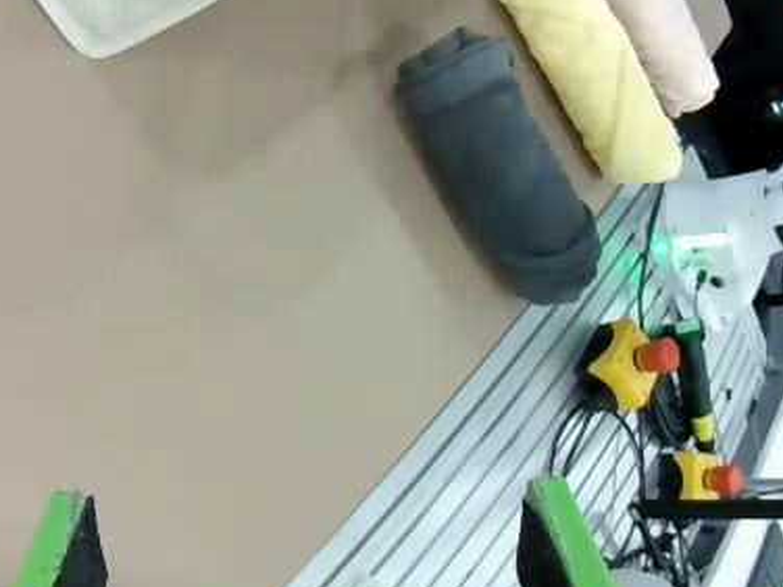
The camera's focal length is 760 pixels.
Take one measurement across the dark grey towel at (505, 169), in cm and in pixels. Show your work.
Physical size ≈ 8.0 cm
Edge pixels: (450, 197), (551, 147)
Apparent size = √((551 − 450)² + (197 − 147)²) = 113 px
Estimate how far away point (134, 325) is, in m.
0.406
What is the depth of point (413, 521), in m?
0.665
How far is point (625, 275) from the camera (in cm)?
89.5
